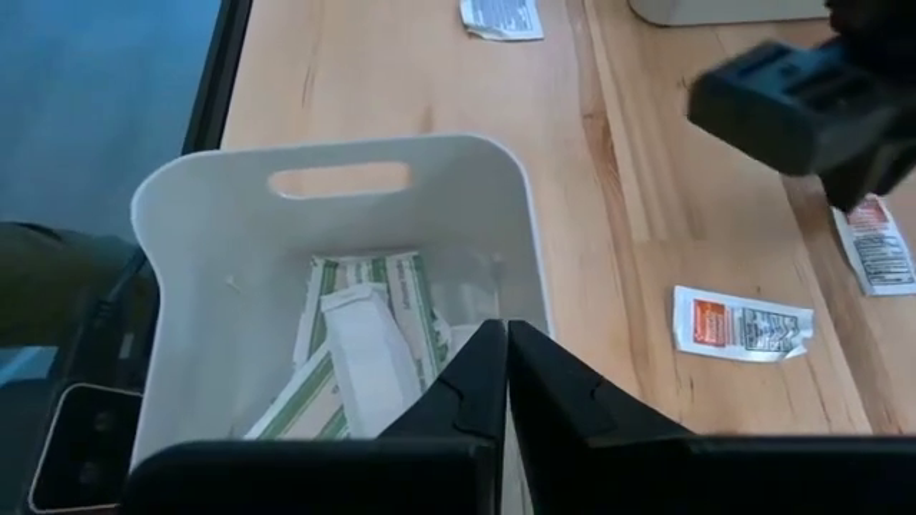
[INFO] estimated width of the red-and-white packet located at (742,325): 3.1 centimetres.
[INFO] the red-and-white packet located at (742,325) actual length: 6.3 centimetres.
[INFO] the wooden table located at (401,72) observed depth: 28.9 centimetres.
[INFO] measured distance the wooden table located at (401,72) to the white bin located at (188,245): 16.8 centimetres.
